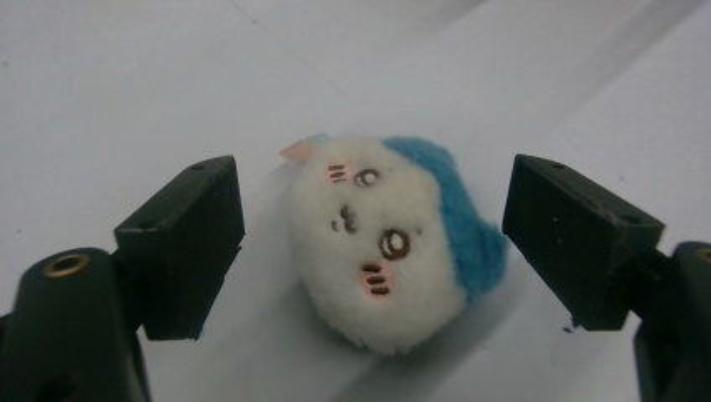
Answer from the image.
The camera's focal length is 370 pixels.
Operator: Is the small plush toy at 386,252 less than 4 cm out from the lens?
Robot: no
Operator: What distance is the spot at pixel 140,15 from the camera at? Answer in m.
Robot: 0.198 m
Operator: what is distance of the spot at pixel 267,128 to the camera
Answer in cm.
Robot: 15.4 cm
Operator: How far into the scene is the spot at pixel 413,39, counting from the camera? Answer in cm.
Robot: 17.1 cm
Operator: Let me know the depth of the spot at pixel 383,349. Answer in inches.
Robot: 3.7 in
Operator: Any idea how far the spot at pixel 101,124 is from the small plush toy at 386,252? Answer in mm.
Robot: 150 mm
